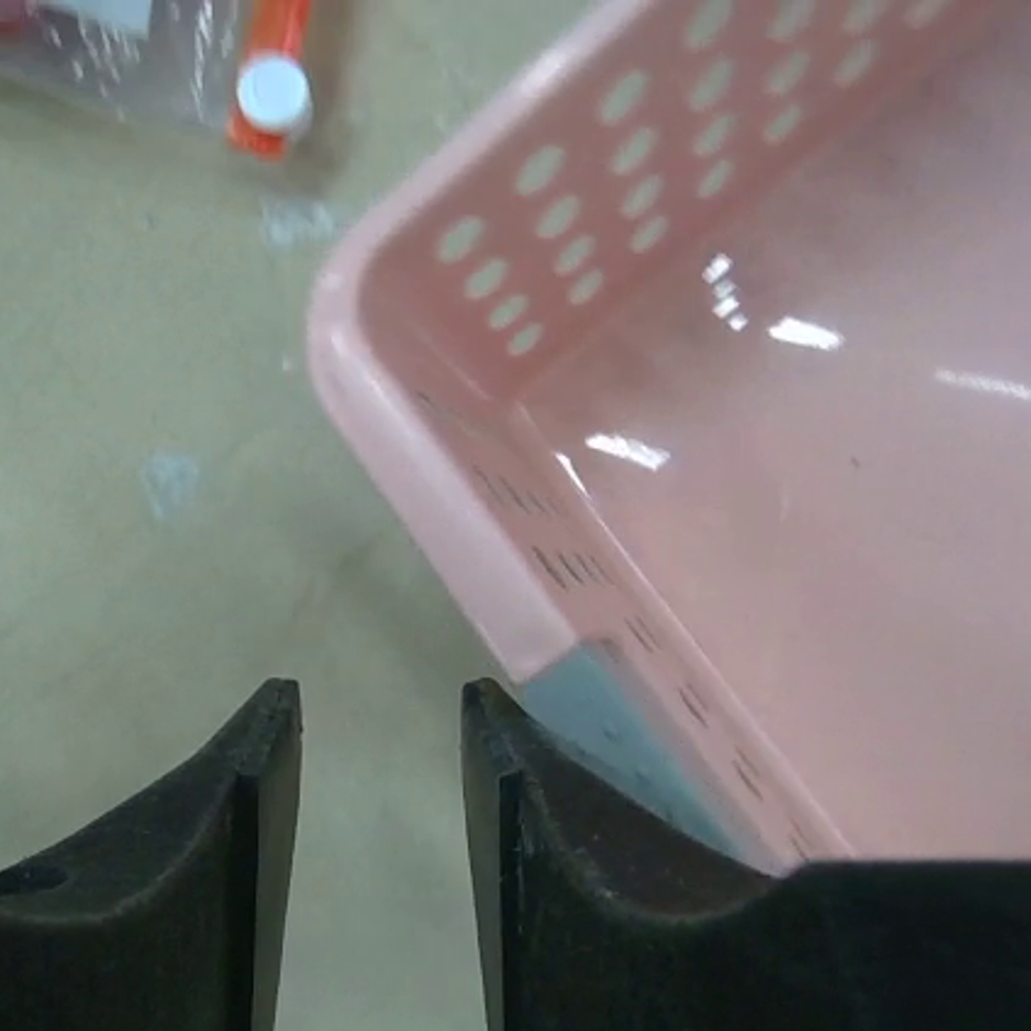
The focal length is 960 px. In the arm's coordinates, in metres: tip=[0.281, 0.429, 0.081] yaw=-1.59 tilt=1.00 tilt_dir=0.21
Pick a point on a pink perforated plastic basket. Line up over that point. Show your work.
Pink perforated plastic basket: pixel (737, 364)
Where the gripper would land: (480, 688)
Error right in the picture ≈ 0.056 m
Error up in the picture ≈ 0.067 m
Picture right, in the arm's axes = (cos(yaw), sin(yaw)) = (cos(-1.59), sin(-1.59)) = (-0.019, -1.000)
Picture up, in the arm's axes = (-sin(yaw), cos(yaw)) = (1.000, -0.019)
Move = error right × picture right + error up × picture up = 0.056 × (-0.019, -1.000) + 0.067 × (1.000, -0.019) = (0.066, -0.057) m
Goal = tip + move = (0.281, 0.429) + (0.066, -0.057) = (0.347, 0.372) m
Distance to move = √(0.066² + (-0.057)²) = 0.087 m
Lined up to begin with (within 0.02 m)? 0.087 ≥ 0.02, so no
